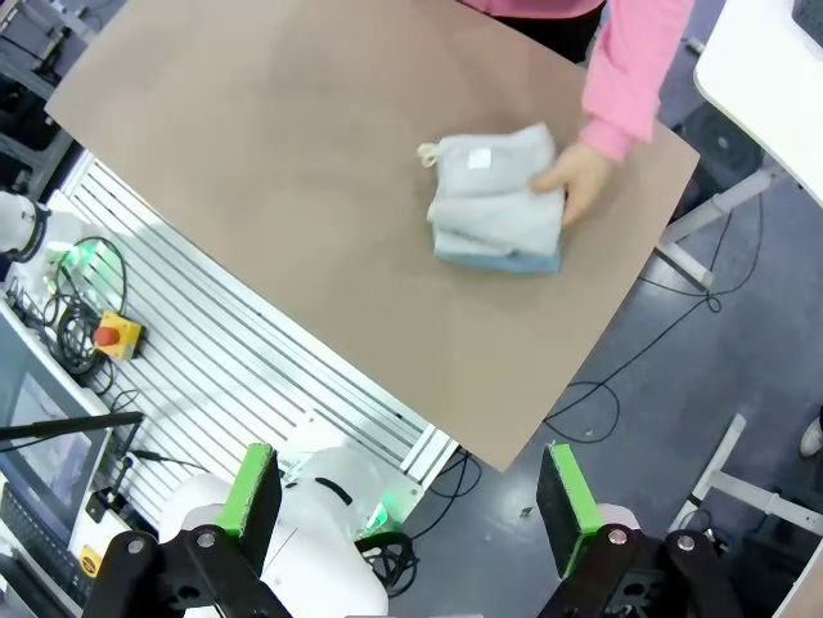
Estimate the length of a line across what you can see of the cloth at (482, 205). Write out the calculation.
Real size ≈ 16.7 cm
Endpoints: (428, 212), (562, 195)
Size in pixels = √((562 − 428)² + (212 − 195)²) = 135 px
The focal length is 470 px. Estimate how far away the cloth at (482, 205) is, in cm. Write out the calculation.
Depth = focal length × real size ÷ size in pixels = 470 × 16.7 ÷ 135 = 58.1 cm
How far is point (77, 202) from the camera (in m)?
0.85
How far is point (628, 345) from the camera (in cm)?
148.4
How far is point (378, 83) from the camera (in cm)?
67.3
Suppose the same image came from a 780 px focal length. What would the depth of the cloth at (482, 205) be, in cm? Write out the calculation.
Depth = focal length × real size ÷ size in pixels = 780 × 16.7 ÷ 135 = 96.5 cm
